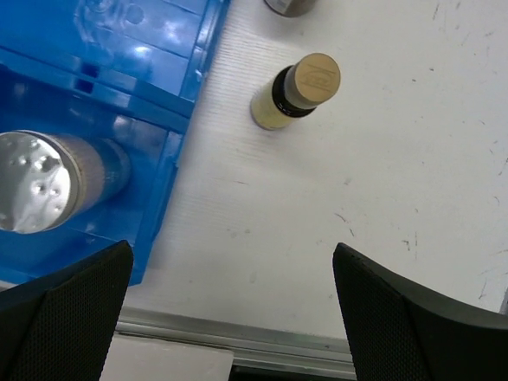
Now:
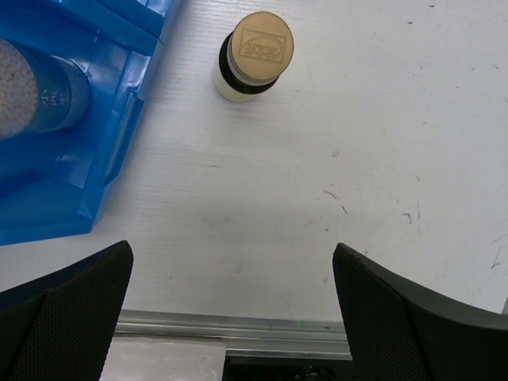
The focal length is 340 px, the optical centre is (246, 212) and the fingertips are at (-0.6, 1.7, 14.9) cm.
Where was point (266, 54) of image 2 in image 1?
[320, 83]
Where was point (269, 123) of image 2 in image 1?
[293, 150]
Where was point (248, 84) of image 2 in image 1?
[296, 106]
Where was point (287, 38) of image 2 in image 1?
[336, 74]
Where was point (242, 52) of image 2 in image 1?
[303, 80]
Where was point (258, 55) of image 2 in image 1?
[313, 84]
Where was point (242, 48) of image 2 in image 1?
[303, 77]
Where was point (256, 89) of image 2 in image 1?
[297, 113]
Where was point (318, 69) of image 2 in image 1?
[338, 110]
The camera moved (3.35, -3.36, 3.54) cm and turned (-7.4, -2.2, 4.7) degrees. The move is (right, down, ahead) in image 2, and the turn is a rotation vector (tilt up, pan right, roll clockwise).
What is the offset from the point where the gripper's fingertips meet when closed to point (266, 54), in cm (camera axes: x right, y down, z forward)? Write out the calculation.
Same point in image 1: (320, 83)
Lens distortion: small
Corrected for the turn = (320, 83) rotated by (7.4, 2.2, -4.7) degrees = (325, 22)
Disparity in x = 325 − 266 = 59 px
Pixels from centre = 325 − 246 = 79 px
Depth = (focal length × move right − pixels from centre × move ahead) ÷ disparity = (340 × 3.35 − 79 × 3.54) ÷ 59 = (1139 − 279.66) ÷ 59 = 859.34 ÷ 59 = 14.6 cm
Right of the camera = (x − centre x) × depth ÷ focal length = (266 − 246) × 14.6 ÷ 340 = 0.9 cm
Down from the camera = (y − centre y) × depth ÷ focal length = (54 − 212) × 14.6 ÷ 340 = -6.8 cm
Offset = (right, down, depth) − fingertips = (0.9, -6.8, 14.6) − (-0.6, 1.7, 14.9) = (1.5, -8.5, -0.3) cm
Is that point where the fingertips would close? no
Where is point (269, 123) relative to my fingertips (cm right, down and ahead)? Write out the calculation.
Same point in image 1: (293, 150)
Lens distortion: small
Corrected for the turn = (293, 150) rotated by (7.4, 2.2, -4.7) degrees = (301, 98)
Disparity in x = 301 − 269 = 32 px
Pixels from centre = 301 − 246 = 55 px
Depth = (focal length × move right − pixels from centre × move ahead) ÷ disparity = (340 × 3.35 − 55 × 3.54) ÷ 32 = (1139 − 194.7) ÷ 32 = 944.3 ÷ 32 = 29.5 cm
Right of the camera = (x − centre x) × depth ÷ focal length = (269 − 246) × 29.5 ÷ 340 = 2.0 cm
Down from the camera = (y − centre y) × depth ÷ focal length = (123 − 212) × 29.5 ÷ 340 = -7.7 cm
Offset = (right, down, depth) − fingertips = (2.0, -7.7, 29.5) − (-0.6, 1.7, 14.9) = (2.6, -9.4, 14.6) cm
Is that point where the fingertips would close? no
